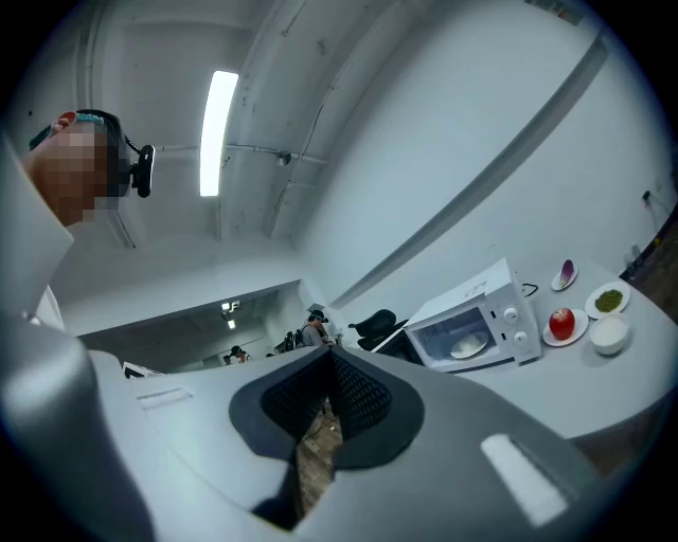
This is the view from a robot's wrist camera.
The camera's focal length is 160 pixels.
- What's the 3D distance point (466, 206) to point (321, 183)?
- approximately 6.1 feet
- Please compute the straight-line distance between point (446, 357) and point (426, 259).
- approximately 3.8 feet
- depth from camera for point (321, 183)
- approximately 7.2 feet
